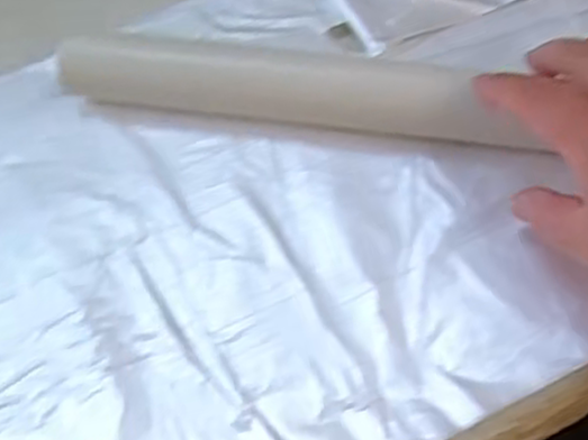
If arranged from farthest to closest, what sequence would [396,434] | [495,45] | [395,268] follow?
1. [495,45]
2. [395,268]
3. [396,434]

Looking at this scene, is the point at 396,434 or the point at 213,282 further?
the point at 213,282

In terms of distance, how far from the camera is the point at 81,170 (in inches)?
18.24

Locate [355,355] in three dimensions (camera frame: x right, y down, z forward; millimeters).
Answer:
(30, 64, 393)

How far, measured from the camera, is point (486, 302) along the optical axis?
0.393 metres

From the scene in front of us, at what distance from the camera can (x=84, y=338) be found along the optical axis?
0.416 m

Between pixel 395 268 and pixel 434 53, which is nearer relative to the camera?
pixel 395 268

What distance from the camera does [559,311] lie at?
38.0 centimetres

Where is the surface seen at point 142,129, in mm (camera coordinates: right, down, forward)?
(-82, -50, 471)

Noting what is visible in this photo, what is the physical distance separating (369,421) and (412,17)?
23.6 cm

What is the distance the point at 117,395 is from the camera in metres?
0.401

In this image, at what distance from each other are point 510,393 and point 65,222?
0.242 meters

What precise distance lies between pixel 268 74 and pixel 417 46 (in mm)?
88

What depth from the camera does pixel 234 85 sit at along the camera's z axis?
0.463 m

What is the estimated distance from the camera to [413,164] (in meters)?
0.435

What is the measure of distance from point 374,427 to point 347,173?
13.5 centimetres

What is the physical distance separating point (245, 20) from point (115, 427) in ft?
0.805

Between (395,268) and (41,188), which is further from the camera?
(41,188)

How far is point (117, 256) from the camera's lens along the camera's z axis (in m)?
0.435

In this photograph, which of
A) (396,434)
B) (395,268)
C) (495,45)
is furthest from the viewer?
(495,45)

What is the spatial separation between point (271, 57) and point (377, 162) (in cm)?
8.4

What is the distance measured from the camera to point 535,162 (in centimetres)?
41.5

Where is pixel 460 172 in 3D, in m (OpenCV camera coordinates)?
(0.087, -0.025, 0.427)
